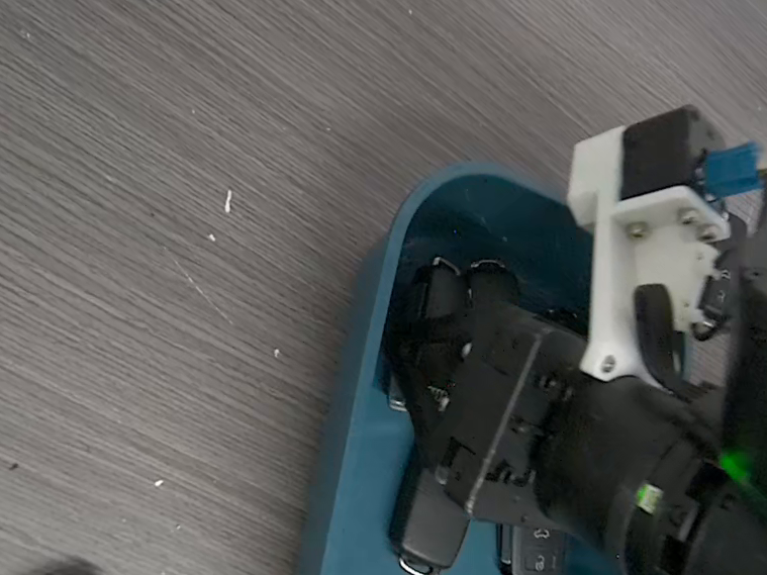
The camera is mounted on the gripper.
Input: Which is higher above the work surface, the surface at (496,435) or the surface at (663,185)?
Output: The surface at (663,185).
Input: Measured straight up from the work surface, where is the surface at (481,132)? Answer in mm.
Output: 0 mm.
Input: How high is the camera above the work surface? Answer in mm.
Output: 294 mm.
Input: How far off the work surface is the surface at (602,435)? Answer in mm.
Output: 132 mm.
